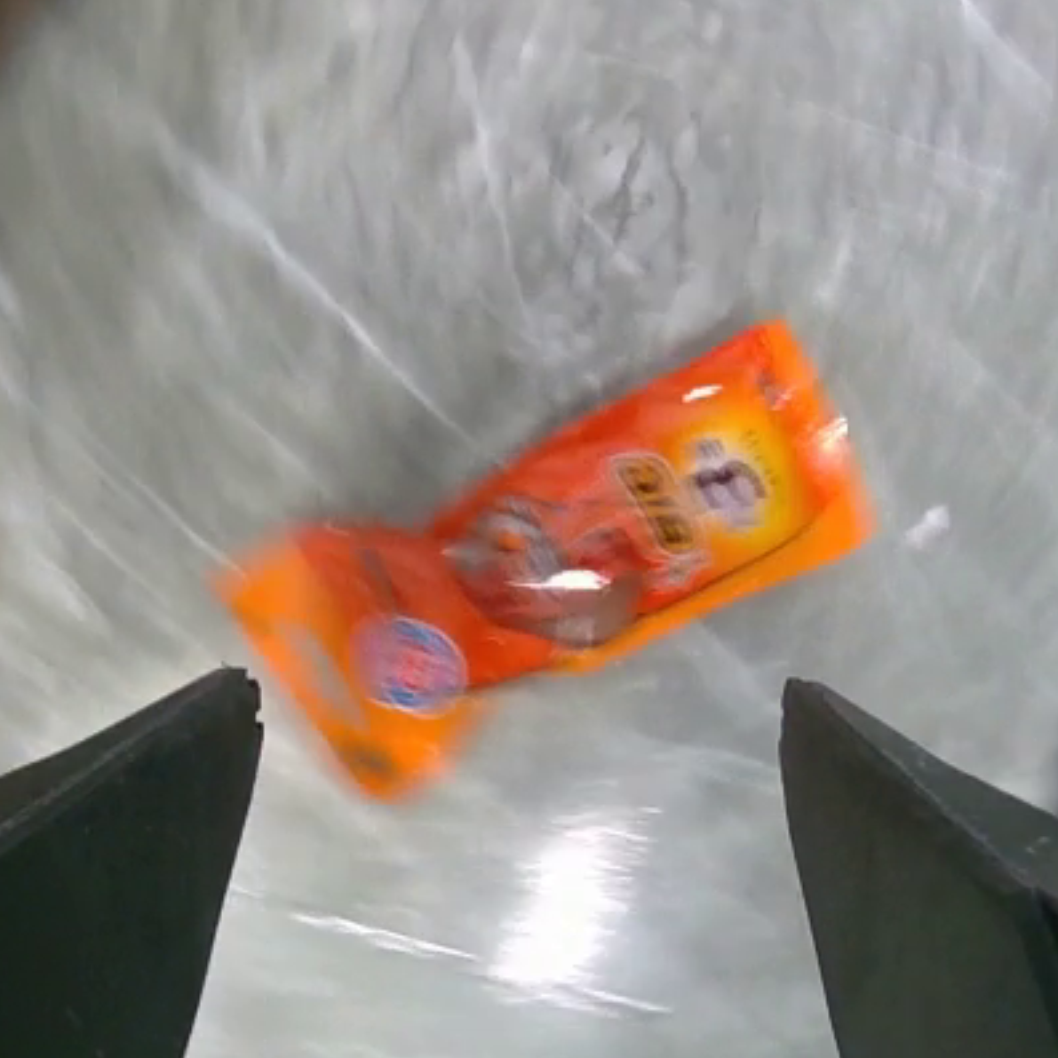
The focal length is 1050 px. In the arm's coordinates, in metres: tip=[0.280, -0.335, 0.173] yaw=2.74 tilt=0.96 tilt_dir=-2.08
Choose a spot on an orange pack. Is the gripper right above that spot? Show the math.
Orange pack: at (712, 483)
Going straight down, the gripper lands at: (466, 676)
Error right in the picture ≈ 0.069 m
Error up in the picture ≈ 0.054 m
Picture right, in the arm's axes = (cos(yaw), sin(yaw)) = (cos(2.74), sin(2.74)) = (-0.920, 0.391)
Picture up, in the arm's axes = (-sin(yaw), cos(yaw)) = (-0.391, -0.920)
Move = error right × picture right + error up × picture up = 0.069 × (-0.920, 0.391) + 0.054 × (-0.391, -0.920) = (-0.085, -0.023) m
Goal = tip + move = (0.280, -0.335) + (-0.085, -0.023) = (0.195, -0.358) m
Distance to move = √((-0.085)² + (-0.023)²) = 0.088 m
Lined up (within 0.02 m)? 0.088 ≥ 0.02, so no
